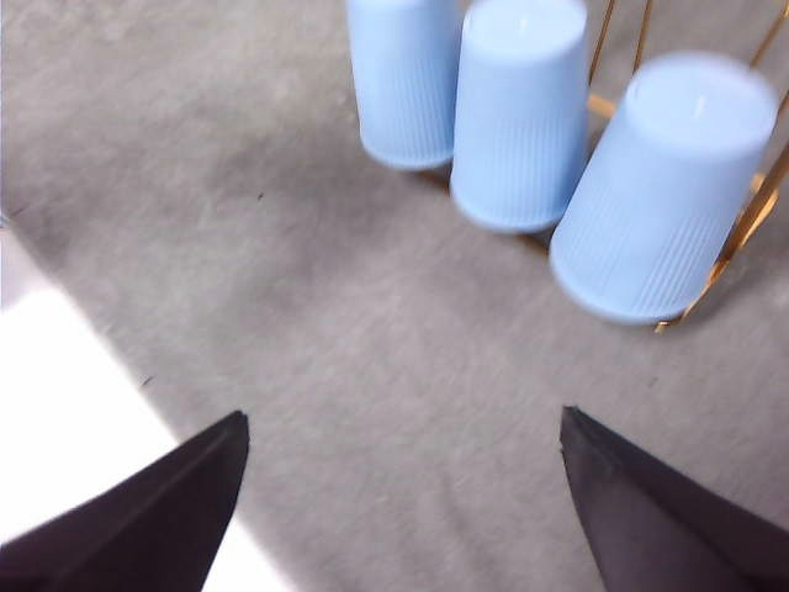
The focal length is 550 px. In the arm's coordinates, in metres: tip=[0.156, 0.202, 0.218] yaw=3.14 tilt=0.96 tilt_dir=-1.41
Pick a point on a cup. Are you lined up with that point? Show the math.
Cup: at (658, 200)
Going straight down, the gripper lands at: (491, 557)
Offset right in the picture ≈ 0.088 m
Offset up in the picture ≈ 0.112 m
Picture right, in the arm's axes = (cos(yaw), sin(yaw)) = (cos(3.14), sin(3.14)) = (-1.000, 0.002)
Picture up, in the arm's axes = (-sin(yaw), cos(yaw)) = (-0.002, -1.000)
Move = offset right * picture right + offset up * picture up = 0.088 * (-1.000, 0.002) + 0.112 * (-0.002, -1.000) = (-0.088, -0.112) m
Goal = tip + move = (0.156, 0.202) + (-0.088, -0.112) = (0.068, 0.090) m
Length of the move = sqrt((-0.088)^2 + (-0.112)^2) = 0.142 m
Lined up (within 0.02 m)? 0.142 >= 0.02, so no
